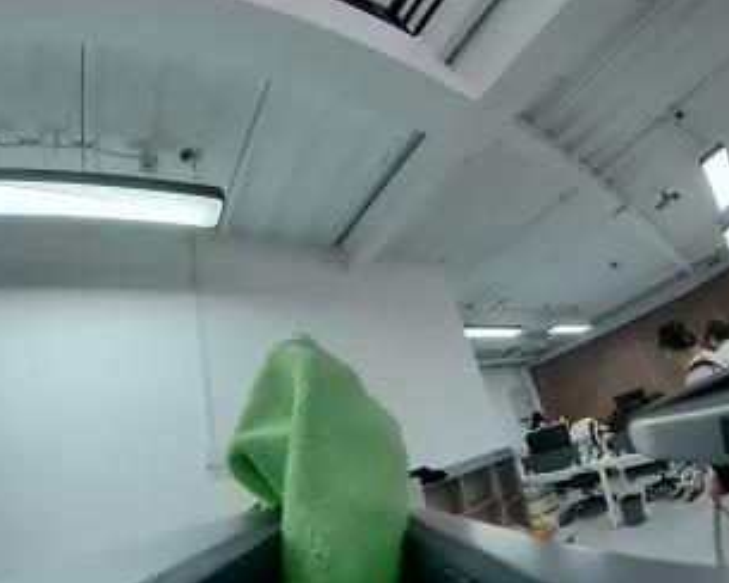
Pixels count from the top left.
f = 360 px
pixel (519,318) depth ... 464cm
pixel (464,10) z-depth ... 136cm
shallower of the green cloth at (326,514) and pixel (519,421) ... the green cloth at (326,514)
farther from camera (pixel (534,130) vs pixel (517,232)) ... pixel (517,232)
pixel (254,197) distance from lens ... 187cm
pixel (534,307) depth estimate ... 460cm
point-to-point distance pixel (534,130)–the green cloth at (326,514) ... 217cm
